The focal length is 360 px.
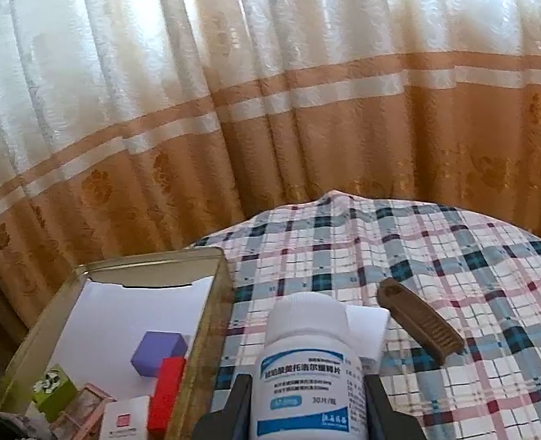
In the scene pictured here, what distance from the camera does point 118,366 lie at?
0.29 m

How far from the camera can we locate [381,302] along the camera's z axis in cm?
28.9

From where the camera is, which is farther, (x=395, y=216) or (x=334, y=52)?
(x=334, y=52)

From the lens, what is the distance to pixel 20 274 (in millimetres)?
839

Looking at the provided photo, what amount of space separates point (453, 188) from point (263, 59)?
405 millimetres

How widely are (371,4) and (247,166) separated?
1.167 ft

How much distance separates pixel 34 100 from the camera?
1.941 ft

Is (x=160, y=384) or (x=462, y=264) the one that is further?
(x=462, y=264)

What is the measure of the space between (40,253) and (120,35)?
64.1 centimetres

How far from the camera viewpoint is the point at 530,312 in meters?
0.23

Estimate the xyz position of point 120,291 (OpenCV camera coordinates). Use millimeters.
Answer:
(-176, 76, 382)

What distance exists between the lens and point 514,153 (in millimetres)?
589

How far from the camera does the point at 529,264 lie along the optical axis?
0.28m

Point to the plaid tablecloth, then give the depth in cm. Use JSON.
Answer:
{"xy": [532, 357], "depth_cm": 19.4}

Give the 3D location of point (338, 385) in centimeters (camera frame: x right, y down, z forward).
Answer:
(1.8, 4.4, 8.6)

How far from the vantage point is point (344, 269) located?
1.148 feet

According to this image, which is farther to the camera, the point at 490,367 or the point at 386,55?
the point at 386,55

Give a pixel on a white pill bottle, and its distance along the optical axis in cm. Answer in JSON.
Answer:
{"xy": [308, 386], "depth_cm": 8.5}

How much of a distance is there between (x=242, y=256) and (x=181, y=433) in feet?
0.80
